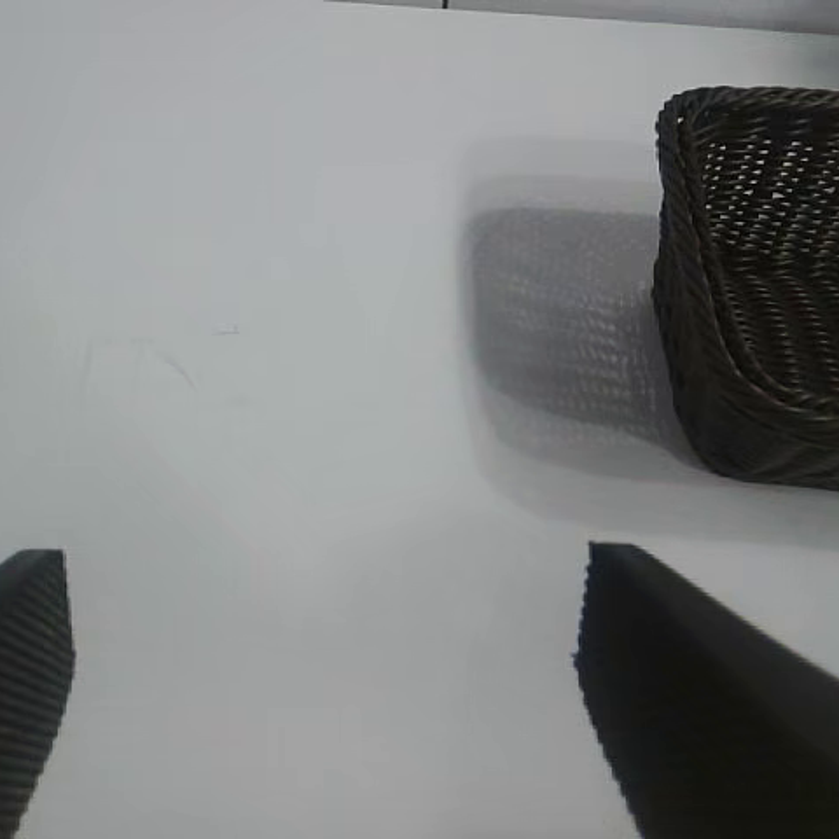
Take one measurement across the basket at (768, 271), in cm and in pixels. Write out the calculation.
True span ≈ 18.9 cm
Opposite edges: (768, 88), (768, 481)
Span in the image = 481 − 88 = 393 px
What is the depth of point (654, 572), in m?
0.109
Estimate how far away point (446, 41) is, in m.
0.631
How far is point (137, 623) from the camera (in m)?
0.363
